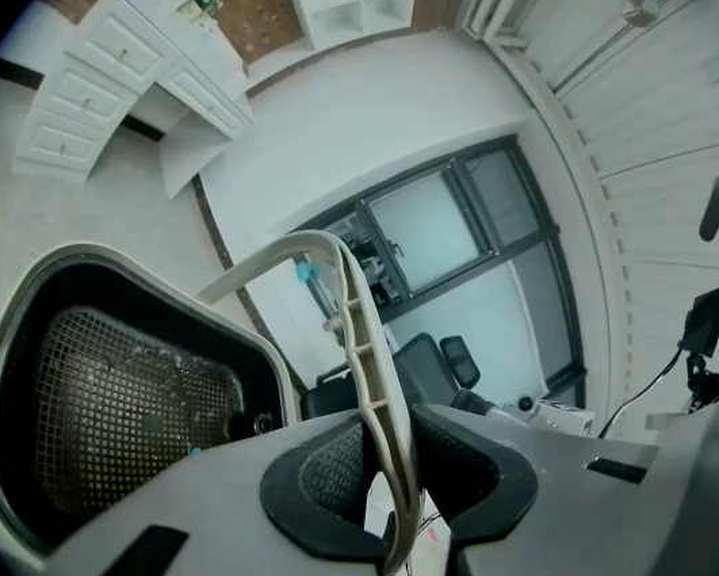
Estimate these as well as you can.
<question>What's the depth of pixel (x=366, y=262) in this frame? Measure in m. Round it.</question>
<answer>1.6 metres</answer>
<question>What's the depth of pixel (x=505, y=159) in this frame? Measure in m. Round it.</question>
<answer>1.5 metres</answer>
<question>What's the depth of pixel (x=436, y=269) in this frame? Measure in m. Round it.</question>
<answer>1.6 metres</answer>
